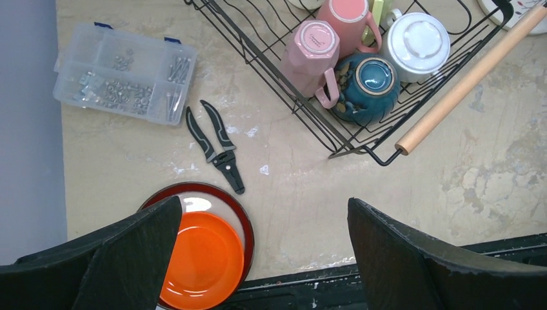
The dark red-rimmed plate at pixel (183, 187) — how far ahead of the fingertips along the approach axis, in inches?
7.3 inches

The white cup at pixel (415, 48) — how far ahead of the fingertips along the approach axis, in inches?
13.6 inches

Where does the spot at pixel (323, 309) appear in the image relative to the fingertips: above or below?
below

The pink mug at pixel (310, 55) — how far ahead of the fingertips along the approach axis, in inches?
10.5 inches

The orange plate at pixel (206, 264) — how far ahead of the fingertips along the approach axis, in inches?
3.4 inches

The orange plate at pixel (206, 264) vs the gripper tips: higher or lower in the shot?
lower

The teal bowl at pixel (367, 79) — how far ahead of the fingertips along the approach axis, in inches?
11.2 inches

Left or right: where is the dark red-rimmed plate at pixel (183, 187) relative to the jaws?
left

